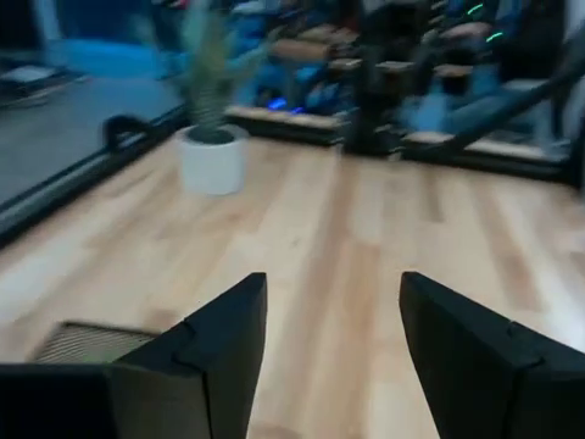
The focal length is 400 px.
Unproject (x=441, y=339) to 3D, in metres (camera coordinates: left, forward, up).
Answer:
(-0.031, 0.080, -0.025)

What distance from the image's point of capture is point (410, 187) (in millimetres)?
643

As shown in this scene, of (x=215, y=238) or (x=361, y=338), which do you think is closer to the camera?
(x=361, y=338)

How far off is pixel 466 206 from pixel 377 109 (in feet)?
0.773

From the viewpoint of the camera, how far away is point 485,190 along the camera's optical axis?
65.4 centimetres

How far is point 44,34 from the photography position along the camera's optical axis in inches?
164.30

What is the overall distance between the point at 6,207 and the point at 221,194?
2090mm

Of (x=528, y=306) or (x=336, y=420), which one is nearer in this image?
(x=336, y=420)

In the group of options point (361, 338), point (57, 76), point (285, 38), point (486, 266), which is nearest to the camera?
point (361, 338)

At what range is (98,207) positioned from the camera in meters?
0.520

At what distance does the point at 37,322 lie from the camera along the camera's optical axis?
348mm

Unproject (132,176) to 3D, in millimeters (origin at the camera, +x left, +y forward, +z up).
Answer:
(243, 605, 66)

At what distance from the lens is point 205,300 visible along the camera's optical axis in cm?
38.6

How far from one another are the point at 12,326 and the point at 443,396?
0.382 meters

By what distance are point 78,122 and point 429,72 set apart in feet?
11.313

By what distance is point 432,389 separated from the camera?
8.6 centimetres

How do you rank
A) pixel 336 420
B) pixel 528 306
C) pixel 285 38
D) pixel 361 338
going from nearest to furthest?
pixel 336 420 → pixel 361 338 → pixel 528 306 → pixel 285 38

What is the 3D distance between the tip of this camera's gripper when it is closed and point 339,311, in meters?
0.288

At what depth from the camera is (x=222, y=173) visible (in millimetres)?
558

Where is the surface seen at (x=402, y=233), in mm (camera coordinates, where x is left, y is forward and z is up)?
(-146, 520, -19)

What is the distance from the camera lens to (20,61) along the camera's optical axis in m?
4.001

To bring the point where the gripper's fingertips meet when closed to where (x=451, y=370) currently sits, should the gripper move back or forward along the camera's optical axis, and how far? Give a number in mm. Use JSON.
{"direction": "back", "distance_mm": 32}

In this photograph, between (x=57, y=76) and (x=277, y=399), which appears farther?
(x=57, y=76)

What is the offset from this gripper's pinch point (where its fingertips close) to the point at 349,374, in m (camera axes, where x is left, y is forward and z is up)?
(-0.035, 0.213, -0.108)

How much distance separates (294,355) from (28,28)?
4947 millimetres

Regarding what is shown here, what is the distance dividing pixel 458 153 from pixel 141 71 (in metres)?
4.685

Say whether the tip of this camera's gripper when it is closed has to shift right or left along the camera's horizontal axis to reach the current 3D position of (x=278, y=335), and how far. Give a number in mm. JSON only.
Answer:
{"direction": "left", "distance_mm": 25}
